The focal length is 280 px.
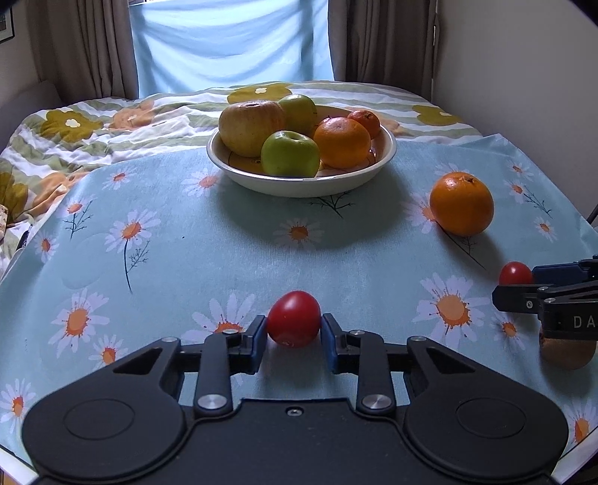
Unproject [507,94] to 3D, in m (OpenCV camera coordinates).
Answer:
(0.803, -0.621, 0.676)

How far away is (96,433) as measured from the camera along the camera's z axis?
41 mm

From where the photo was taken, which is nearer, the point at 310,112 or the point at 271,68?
the point at 310,112

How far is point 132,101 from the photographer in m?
1.117

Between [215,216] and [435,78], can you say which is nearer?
[215,216]

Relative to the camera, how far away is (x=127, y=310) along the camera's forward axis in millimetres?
181

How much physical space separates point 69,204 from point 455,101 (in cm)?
147.3

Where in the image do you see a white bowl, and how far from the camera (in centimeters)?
(299,184), 21.9 centimeters

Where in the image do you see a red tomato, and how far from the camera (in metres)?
(294, 319), 0.143 metres

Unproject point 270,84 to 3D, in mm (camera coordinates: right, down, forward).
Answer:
(-109, -773, 1051)

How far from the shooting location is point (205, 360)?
83 mm

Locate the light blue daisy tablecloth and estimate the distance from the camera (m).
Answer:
(186,261), 0.211 m

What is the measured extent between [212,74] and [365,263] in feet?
5.224

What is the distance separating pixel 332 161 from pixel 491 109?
3.481 feet

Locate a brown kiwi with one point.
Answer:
[566,352]

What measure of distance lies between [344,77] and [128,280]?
60.69 inches

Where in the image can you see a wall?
(523,56)

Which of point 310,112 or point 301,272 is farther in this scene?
point 310,112

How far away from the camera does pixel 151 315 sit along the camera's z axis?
178mm

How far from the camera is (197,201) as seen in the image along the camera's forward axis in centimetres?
26.1

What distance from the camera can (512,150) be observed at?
33.9 cm

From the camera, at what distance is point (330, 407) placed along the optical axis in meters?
0.062
